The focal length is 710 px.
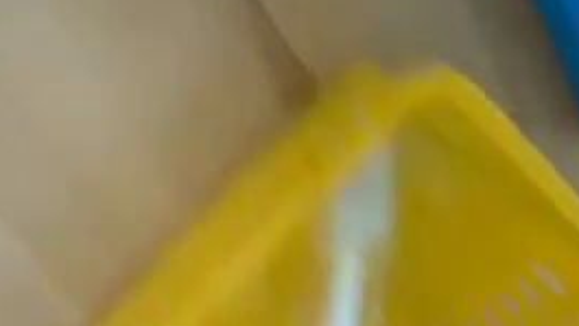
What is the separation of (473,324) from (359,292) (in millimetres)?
51

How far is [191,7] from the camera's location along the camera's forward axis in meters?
0.18

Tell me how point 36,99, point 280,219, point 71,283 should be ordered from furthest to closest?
point 71,283 > point 36,99 > point 280,219

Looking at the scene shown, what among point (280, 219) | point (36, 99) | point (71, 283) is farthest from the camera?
point (71, 283)

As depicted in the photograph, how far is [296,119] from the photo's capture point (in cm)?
19.5

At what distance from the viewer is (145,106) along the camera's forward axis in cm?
18.6

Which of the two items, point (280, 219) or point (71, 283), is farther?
point (71, 283)

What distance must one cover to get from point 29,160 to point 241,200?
0.06m

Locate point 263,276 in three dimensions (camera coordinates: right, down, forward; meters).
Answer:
(-0.008, 0.034, 0.209)

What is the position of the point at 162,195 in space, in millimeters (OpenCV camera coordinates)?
(-36, 9, 198)

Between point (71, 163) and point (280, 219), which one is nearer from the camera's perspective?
point (280, 219)

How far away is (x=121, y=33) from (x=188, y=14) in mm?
17

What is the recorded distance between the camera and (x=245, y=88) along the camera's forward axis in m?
0.19

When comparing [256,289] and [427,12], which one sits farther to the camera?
[256,289]

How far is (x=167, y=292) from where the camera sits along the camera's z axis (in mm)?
187

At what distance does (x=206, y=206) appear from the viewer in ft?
0.66

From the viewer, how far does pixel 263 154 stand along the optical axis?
0.20m

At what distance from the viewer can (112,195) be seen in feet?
0.64

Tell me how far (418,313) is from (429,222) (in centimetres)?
3.3

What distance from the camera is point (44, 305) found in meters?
0.21

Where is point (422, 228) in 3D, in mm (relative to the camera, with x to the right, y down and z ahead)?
(39, 20, 215)

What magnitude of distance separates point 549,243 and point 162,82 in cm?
11.8

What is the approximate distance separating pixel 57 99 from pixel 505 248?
13.6 cm
